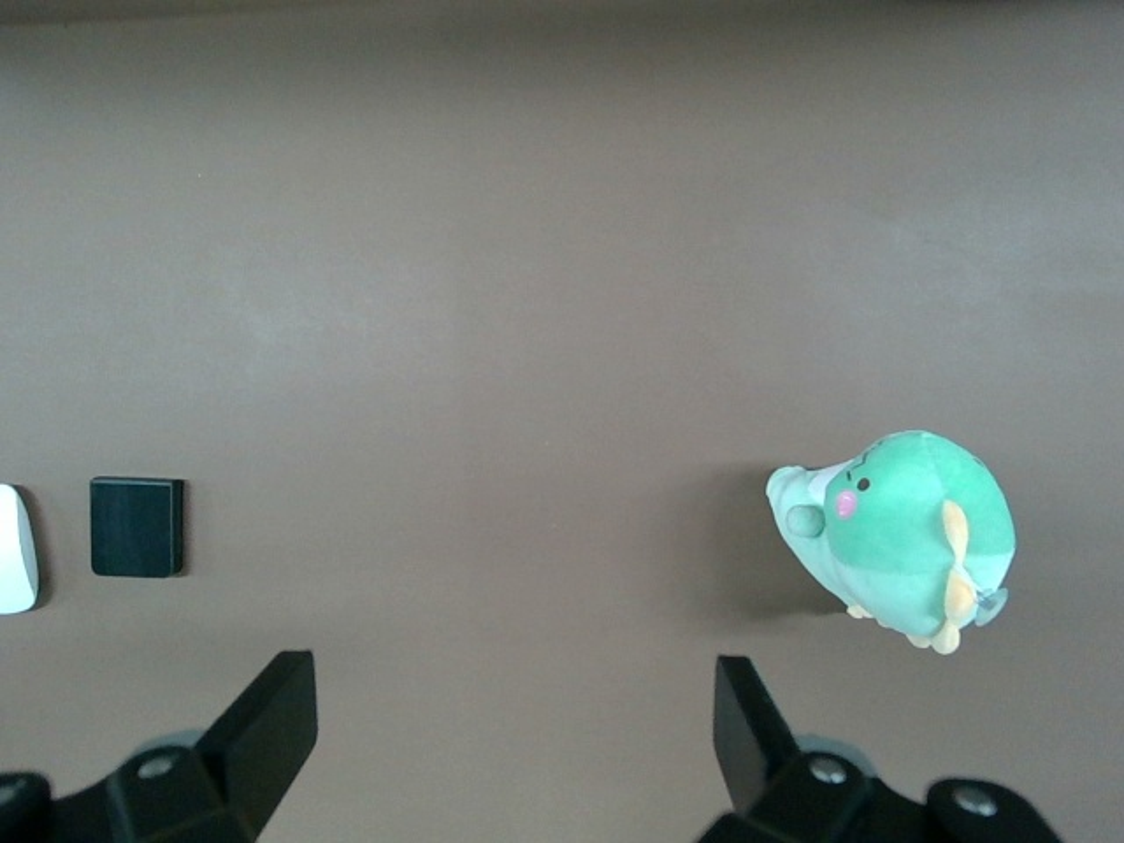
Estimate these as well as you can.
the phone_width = 3.1 inches
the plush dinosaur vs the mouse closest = the plush dinosaur
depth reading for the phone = 22.5 inches
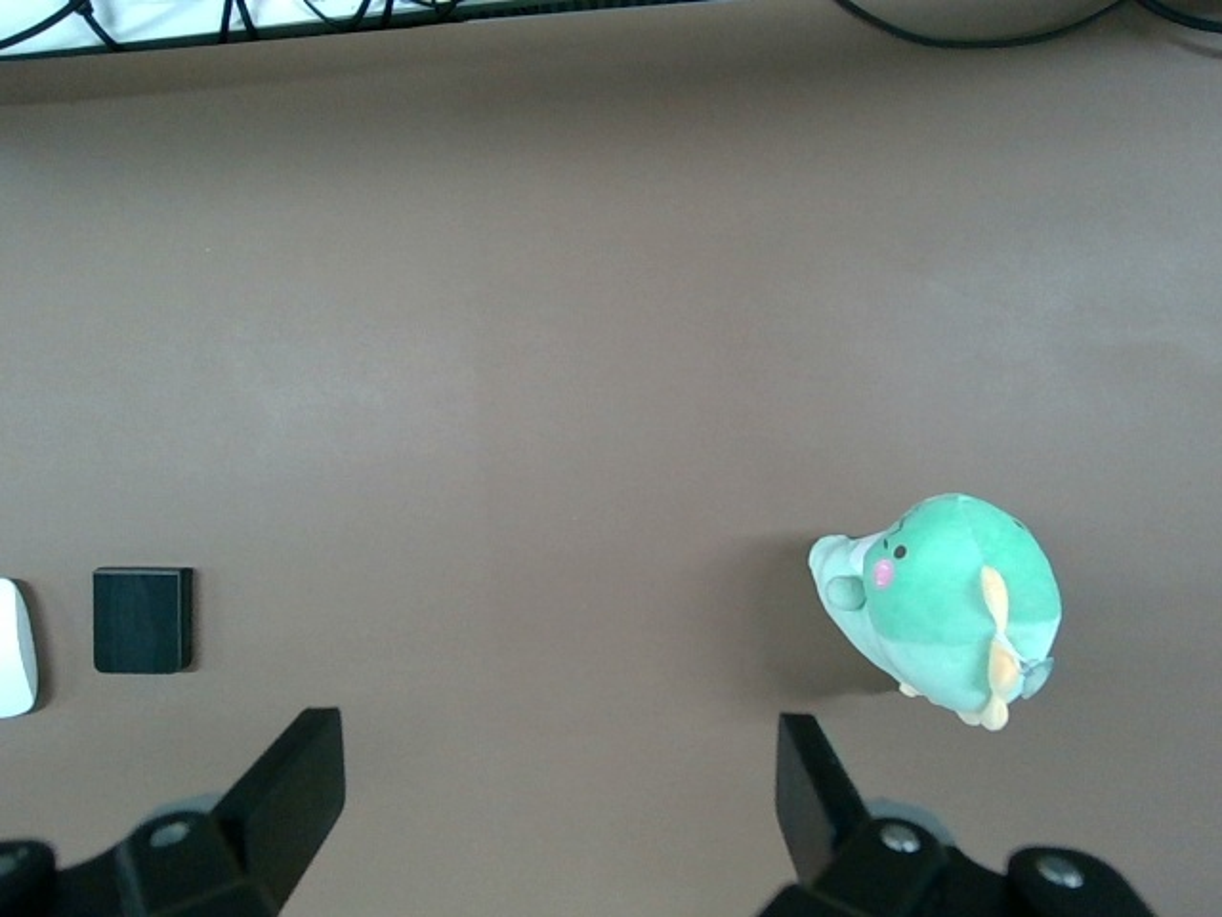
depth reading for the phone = 23.0 inches
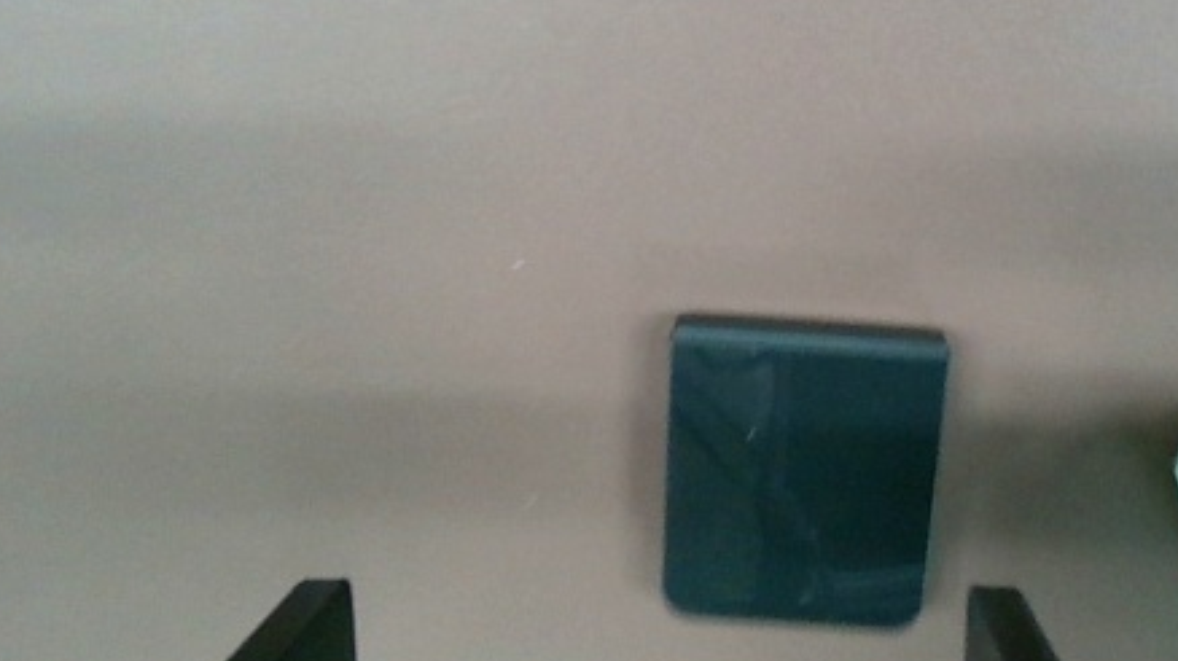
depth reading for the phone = 10.9 inches
